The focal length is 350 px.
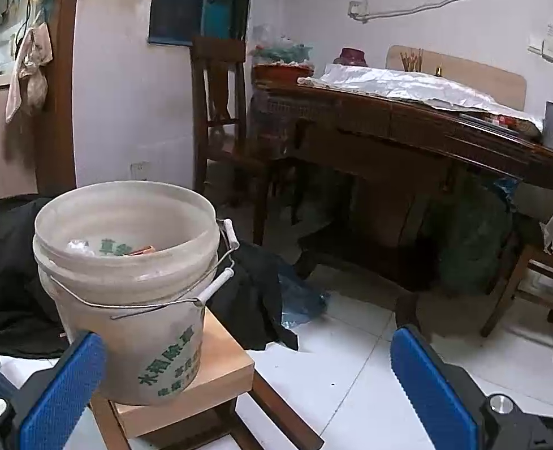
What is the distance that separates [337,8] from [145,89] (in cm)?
119.0

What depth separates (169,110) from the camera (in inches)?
57.31

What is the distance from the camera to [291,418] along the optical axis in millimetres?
535

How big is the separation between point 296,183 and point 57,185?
1131 mm

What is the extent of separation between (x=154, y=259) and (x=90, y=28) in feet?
3.673

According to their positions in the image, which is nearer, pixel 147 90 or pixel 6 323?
pixel 6 323

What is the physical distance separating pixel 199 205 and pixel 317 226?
4.426 feet

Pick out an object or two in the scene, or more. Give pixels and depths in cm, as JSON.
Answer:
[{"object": "dark wooden dining table", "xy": [427, 129], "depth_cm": 62.2}, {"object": "stool", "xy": [212, 382], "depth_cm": 50.0}]

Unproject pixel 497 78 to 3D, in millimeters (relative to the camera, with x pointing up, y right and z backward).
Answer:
(717, 1093, -1332)

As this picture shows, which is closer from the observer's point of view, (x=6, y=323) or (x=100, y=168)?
(x=6, y=323)

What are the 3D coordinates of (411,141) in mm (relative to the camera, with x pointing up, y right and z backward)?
(168, 273, -650)

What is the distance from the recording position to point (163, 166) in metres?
1.535

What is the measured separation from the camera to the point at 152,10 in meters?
1.184

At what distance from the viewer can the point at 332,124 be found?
729 mm

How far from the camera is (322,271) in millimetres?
1439

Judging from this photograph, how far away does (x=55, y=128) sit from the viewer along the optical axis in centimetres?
103.0

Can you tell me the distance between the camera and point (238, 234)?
1.646 meters
